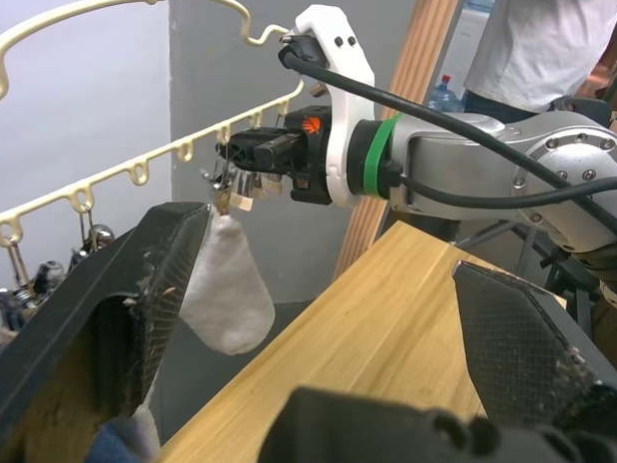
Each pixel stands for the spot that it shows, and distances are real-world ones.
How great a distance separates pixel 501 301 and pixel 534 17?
1.135 meters

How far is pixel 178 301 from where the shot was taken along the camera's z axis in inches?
3.10

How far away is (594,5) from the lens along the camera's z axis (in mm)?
922

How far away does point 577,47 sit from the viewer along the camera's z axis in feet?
3.111

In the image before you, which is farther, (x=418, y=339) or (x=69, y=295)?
(x=418, y=339)

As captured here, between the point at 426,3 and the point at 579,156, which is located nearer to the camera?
the point at 579,156

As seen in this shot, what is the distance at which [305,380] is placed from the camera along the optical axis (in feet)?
1.361

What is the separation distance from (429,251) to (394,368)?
24.7 cm

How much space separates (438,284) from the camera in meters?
0.568

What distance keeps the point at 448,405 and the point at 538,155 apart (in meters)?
0.305

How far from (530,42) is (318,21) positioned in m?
0.996

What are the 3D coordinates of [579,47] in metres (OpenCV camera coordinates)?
(0.668, -0.453, 0.949)

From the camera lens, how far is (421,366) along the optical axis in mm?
448

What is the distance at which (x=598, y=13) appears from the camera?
0.929m

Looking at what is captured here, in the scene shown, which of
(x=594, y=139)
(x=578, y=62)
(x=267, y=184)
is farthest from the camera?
(x=578, y=62)

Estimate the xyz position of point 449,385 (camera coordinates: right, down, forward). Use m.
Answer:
(0.152, 0.166, 0.423)

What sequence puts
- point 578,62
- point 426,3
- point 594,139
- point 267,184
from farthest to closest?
1. point 578,62
2. point 426,3
3. point 267,184
4. point 594,139

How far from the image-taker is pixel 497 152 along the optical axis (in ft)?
0.601

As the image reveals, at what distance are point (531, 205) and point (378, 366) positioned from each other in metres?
0.313

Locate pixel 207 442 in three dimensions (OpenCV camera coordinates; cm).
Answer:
(-8.8, 18.5, 34.5)

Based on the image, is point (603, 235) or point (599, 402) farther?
point (603, 235)

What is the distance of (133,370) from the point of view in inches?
2.64

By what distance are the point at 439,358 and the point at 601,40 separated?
3.228ft
